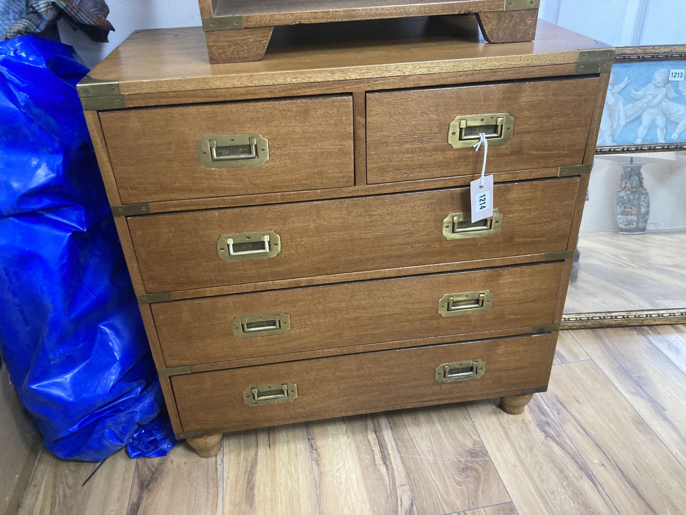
Question: Could you work out the distance between the auction tag near x=481, y=198 and the white string on tag near x=485, y=154? Measure in metres.
Answer: The distance is about 0.07 m.

Question: how far apart the spot at pixel x=519, y=412 and the long drawer near x=348, y=235
Measure in metres.
Answer: roughly 0.54 m

Question: Give me the depth of the white string on tag near x=485, y=154. Measure in metres.
Answer: About 1.15 m from the camera.

